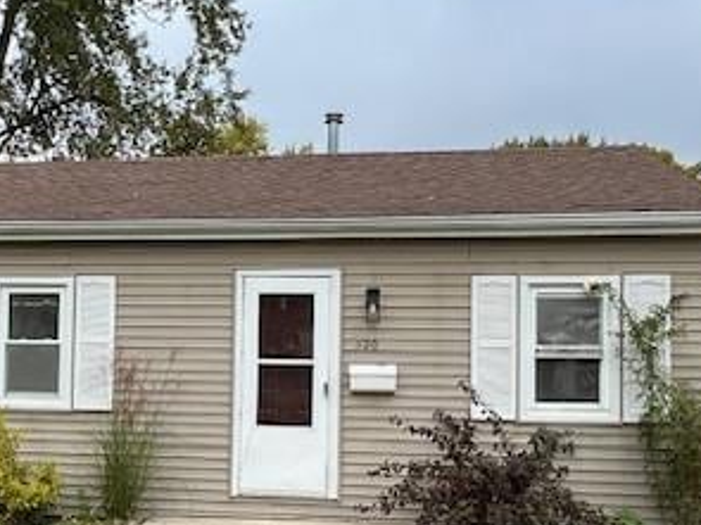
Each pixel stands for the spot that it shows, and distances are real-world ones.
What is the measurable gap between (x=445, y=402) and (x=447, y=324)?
63 cm

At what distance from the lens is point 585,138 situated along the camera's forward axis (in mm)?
31387

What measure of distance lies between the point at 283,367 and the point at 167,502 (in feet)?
4.95

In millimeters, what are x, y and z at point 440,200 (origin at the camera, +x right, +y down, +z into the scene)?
(714, -491, 7832)

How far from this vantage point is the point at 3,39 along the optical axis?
1773 centimetres

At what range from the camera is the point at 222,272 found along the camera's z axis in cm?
764

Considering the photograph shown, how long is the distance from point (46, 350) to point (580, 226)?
448cm

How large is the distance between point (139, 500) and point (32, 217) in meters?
2.58

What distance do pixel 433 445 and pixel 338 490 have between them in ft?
2.79

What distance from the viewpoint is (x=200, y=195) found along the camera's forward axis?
831 cm

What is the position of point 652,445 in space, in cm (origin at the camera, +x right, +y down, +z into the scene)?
(224, 140, 722)

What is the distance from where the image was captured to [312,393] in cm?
755

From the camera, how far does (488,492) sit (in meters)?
6.47

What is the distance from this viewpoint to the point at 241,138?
2494 cm

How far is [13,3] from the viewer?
1746 centimetres

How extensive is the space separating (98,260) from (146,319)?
2.19 feet

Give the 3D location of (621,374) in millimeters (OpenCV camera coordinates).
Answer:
(2061, 888, 7437)

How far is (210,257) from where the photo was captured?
7656 millimetres

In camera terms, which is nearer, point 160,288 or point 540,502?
point 540,502
